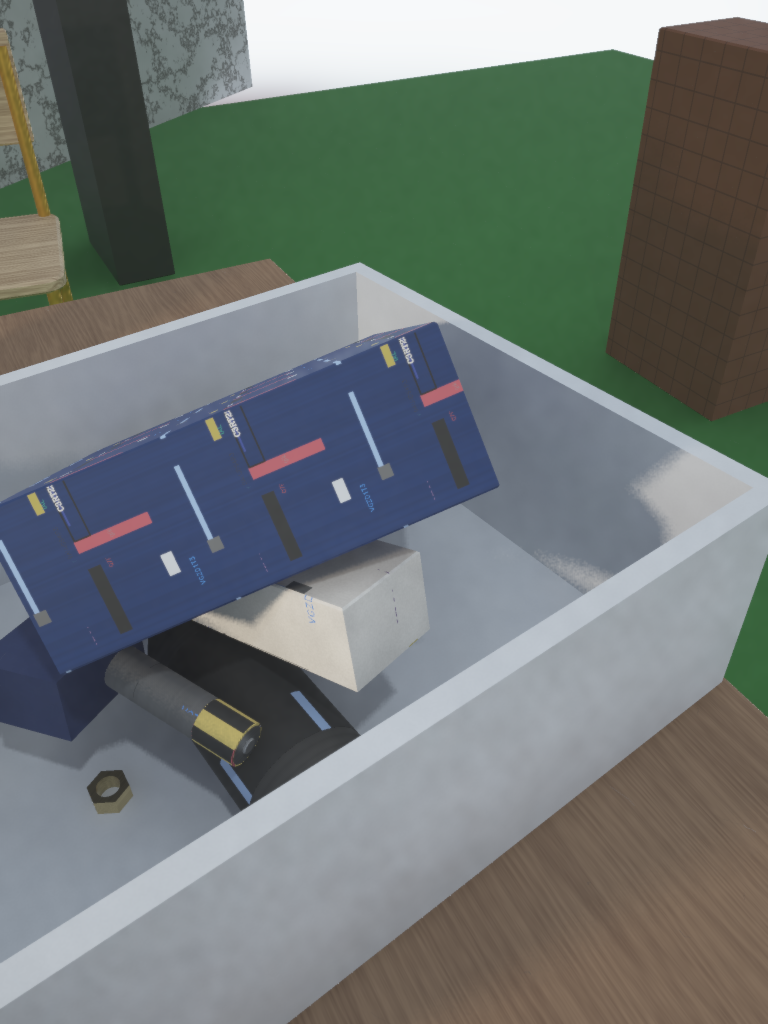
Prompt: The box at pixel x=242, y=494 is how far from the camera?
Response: 0.295 m.

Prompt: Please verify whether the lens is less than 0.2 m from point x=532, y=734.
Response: Nope.

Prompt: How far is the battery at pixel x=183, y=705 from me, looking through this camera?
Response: Somewhere near 0.326 m.

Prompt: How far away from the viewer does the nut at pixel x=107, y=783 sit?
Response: The depth is 0.376 m.

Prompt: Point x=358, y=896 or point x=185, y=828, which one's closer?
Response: Point x=358, y=896 is closest.

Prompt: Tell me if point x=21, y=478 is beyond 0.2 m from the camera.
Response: Yep.

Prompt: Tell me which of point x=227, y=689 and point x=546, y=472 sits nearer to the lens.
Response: I'd say point x=227, y=689.

